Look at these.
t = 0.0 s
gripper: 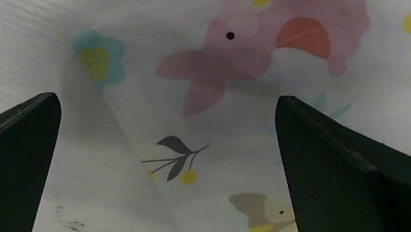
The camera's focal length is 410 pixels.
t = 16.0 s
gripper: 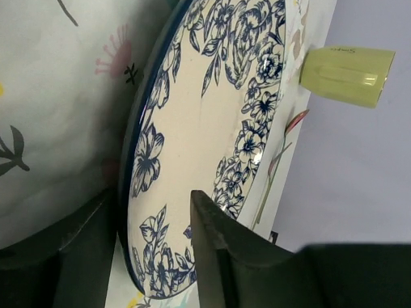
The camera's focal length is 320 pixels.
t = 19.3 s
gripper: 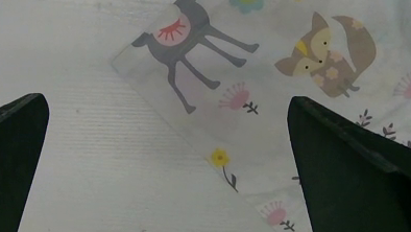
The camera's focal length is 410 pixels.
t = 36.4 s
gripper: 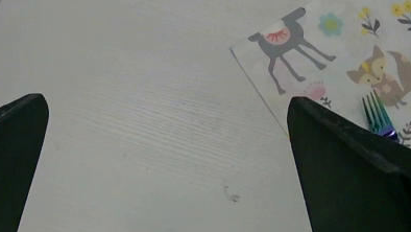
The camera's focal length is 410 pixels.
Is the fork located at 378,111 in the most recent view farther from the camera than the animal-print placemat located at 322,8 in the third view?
Yes
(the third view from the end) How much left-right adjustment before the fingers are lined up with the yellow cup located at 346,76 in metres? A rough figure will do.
0.26 m right
